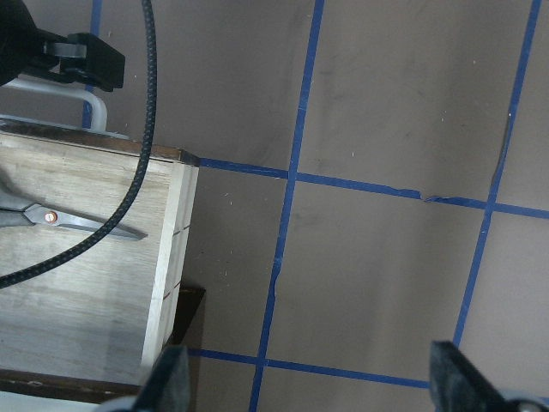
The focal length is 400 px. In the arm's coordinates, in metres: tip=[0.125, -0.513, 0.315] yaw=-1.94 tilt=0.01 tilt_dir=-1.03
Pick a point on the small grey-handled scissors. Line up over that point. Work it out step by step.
Small grey-handled scissors: at (20, 210)
Where the gripper would land: (287, 230)
Offset right in the image ~ -0.237 m
Offset up in the image ~ 0.042 m
Image right, in the arm's axes = (cos(yaw), sin(yaw)) = (cos(-1.94), sin(-1.94)) = (-0.361, -0.933)
Image up, in the arm's axes = (-sin(yaw), cos(yaw)) = (0.933, -0.361)
Move = offset right * image right + offset up * image up = -0.237 * (-0.361, -0.933) + 0.042 * (0.933, -0.361) = (0.125, 0.206) m
Goal = tip + move = (0.125, -0.513) + (0.125, 0.206) = (0.250, -0.307) m
Distance to move = sqrt(0.125**2 + 0.206**2) = 0.241 m
Lined up to begin with (within 0.02 m)? 0.241 >= 0.02, so no
